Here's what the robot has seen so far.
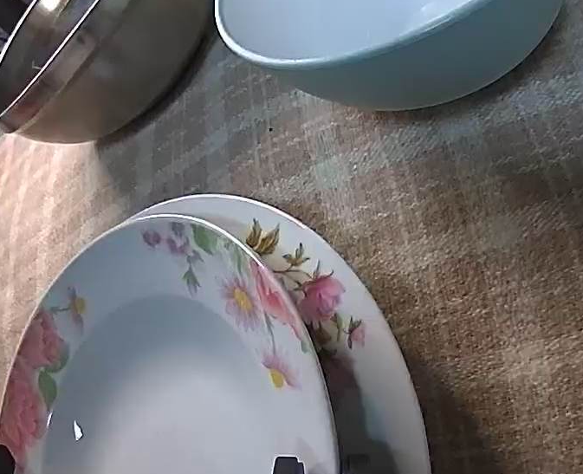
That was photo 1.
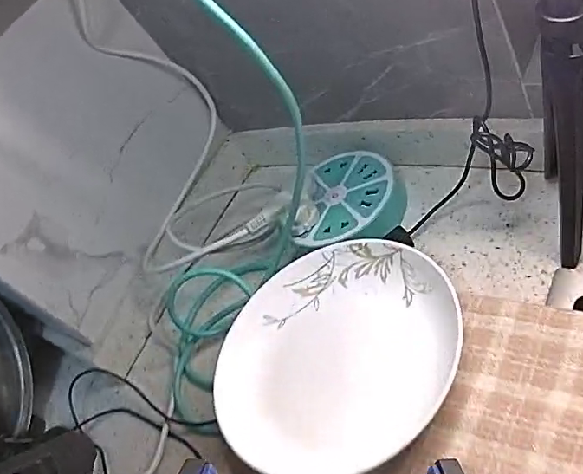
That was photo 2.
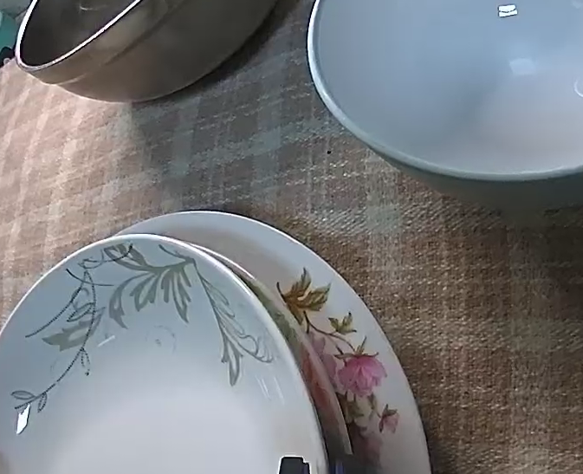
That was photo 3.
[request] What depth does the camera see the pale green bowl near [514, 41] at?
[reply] 15.8 centimeters
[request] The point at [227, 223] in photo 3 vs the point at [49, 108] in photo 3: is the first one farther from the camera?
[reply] No
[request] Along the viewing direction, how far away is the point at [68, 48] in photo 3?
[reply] 25.1 centimeters
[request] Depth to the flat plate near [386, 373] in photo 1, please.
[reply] 12.3 centimeters
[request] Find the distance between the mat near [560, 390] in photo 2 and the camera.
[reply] 27.1 centimeters
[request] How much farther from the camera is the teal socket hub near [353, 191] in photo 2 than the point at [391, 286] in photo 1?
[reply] 31.8 centimeters
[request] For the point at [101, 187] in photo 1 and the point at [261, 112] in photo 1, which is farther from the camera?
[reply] The point at [101, 187] in photo 1
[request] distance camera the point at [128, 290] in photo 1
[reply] 19.3 centimeters
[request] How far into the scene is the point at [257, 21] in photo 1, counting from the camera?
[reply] 15.9 centimeters
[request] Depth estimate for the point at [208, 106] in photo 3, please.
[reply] 24.8 centimeters
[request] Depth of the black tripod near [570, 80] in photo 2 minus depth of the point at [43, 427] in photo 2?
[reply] -28.7 centimeters
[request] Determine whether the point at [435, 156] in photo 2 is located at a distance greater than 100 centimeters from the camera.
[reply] No
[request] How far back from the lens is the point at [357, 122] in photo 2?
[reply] 51.6 centimeters
